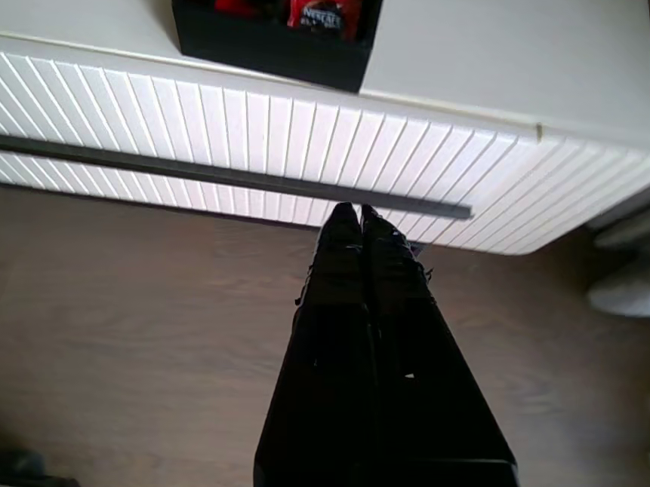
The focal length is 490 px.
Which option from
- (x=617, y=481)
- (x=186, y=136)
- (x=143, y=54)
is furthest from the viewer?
(x=617, y=481)

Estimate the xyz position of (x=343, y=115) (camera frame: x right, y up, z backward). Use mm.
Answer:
(16, 117, -447)

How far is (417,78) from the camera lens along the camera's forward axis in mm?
446

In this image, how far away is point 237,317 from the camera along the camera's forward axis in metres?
0.79

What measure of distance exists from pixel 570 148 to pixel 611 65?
10.3 cm

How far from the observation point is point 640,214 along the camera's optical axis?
828 mm

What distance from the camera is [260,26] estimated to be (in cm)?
37.4

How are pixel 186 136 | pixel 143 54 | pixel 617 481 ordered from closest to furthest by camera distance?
pixel 143 54
pixel 186 136
pixel 617 481

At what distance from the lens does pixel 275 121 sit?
469 mm

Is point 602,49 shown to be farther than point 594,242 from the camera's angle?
No

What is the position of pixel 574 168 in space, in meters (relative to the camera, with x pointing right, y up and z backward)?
(0.248, 0.075, -0.490)

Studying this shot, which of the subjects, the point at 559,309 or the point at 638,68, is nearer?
the point at 638,68

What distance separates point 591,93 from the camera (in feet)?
1.53

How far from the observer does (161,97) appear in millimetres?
452

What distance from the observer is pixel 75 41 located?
417 mm

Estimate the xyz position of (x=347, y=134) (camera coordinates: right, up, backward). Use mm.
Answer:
(22, 106, -476)

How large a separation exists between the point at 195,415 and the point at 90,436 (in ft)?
0.51

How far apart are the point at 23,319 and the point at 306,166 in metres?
0.54

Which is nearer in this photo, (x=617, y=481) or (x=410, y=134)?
(x=410, y=134)

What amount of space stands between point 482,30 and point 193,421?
649mm

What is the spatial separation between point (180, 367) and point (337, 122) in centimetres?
49.1

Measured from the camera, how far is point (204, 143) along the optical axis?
520mm

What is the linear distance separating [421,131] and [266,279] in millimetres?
438
